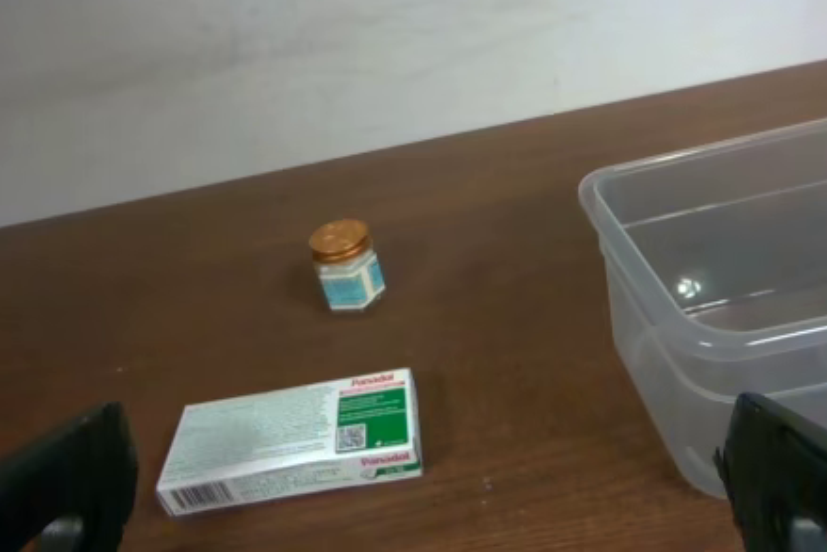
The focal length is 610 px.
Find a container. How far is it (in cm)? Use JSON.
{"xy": [820, 243], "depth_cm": 32.2}
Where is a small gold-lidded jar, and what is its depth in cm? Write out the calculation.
Location: (343, 249)
Endpoints: (334, 223), (359, 310)
Size in the image = √((359 − 334)² + (310 − 223)²) = 91 px
Physical size ≈ 6.0 cm
Distance = focal length × physical size / size in the image = 610 × 6.0 / 91 = 40.2 cm
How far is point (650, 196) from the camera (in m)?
0.291
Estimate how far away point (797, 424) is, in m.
0.080
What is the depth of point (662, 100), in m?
0.607
